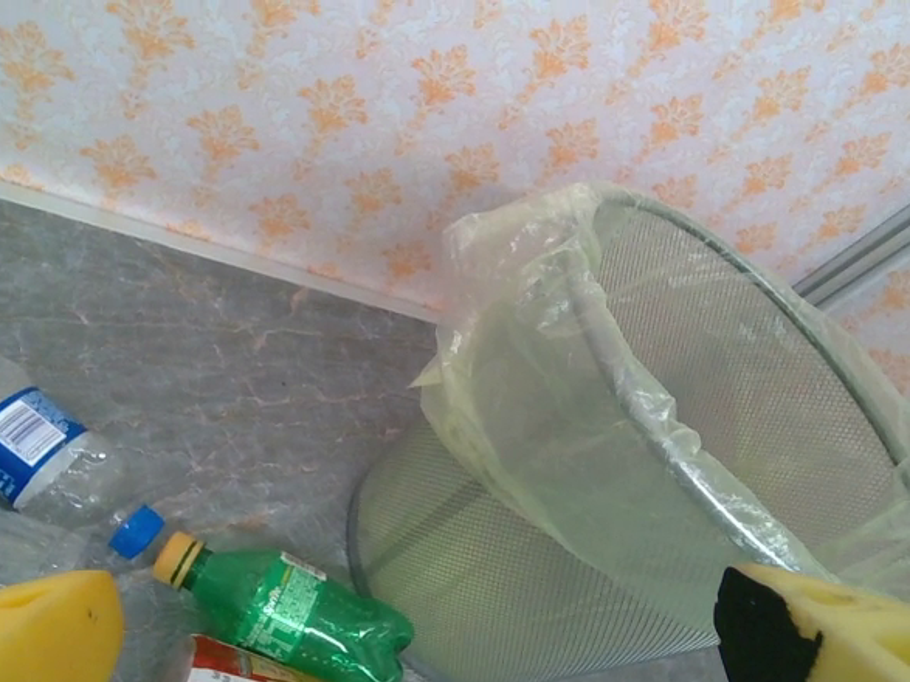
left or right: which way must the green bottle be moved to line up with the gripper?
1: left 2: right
2
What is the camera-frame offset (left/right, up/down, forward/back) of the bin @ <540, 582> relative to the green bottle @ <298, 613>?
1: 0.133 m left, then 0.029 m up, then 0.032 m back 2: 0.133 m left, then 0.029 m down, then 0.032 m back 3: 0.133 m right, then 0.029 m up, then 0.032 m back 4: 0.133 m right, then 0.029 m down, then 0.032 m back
3
